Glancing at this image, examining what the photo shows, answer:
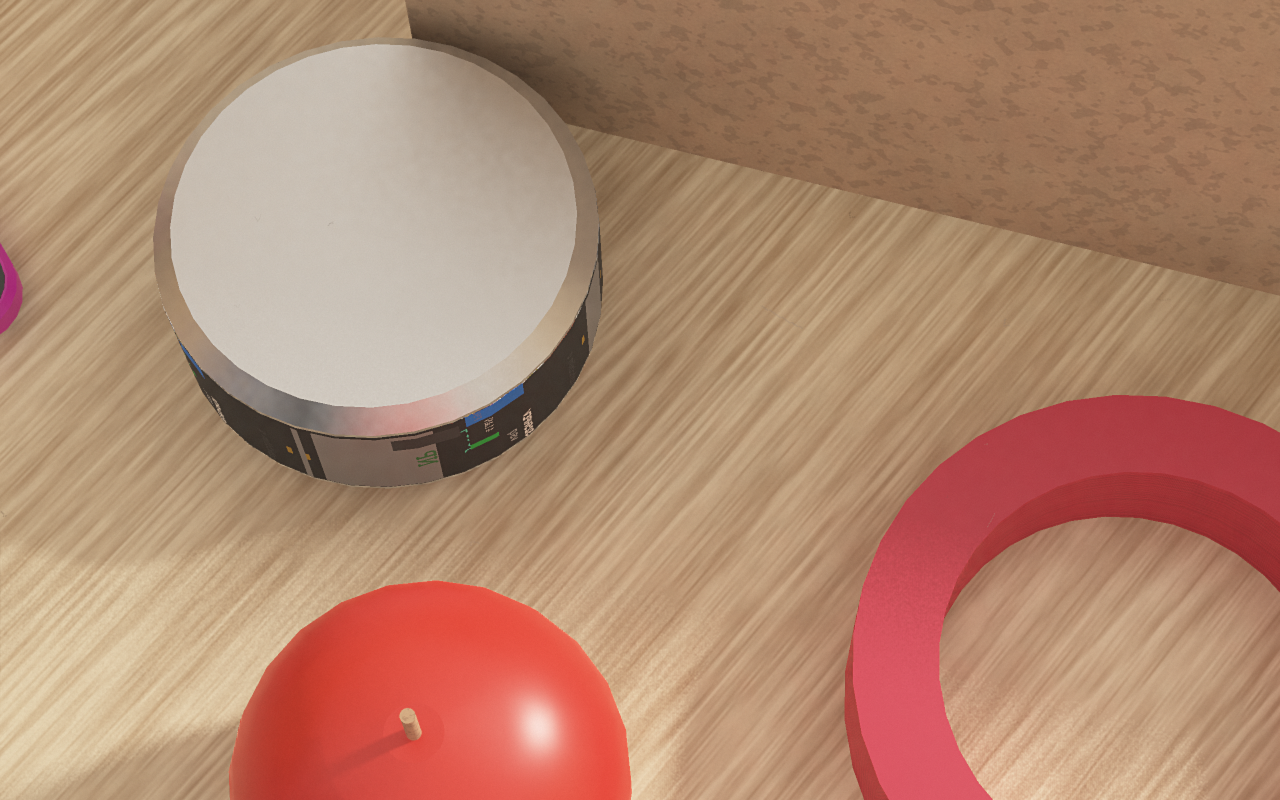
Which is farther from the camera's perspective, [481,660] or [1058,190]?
[1058,190]

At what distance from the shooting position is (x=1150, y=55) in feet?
1.408

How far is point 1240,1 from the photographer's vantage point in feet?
1.337

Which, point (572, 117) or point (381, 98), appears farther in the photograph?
point (572, 117)

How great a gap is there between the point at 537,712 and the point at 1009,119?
0.484 ft

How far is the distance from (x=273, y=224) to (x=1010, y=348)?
14.7 centimetres

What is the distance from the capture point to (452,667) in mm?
401

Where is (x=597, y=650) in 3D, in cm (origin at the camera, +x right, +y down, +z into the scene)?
(-0.8, 4.8, 46.7)

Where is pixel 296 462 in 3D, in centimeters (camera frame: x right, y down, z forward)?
(-6.6, 1.2, 47.2)

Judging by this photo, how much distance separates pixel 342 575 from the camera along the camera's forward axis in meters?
0.473

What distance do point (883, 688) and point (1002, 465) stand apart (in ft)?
0.160

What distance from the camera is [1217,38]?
41.9cm

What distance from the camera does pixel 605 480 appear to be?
1.576ft

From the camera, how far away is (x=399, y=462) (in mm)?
464

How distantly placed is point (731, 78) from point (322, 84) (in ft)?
0.260

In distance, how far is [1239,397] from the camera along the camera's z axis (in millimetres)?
486

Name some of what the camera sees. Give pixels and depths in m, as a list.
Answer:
- can (382,261): 0.461 m

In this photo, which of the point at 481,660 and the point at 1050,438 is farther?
the point at 1050,438
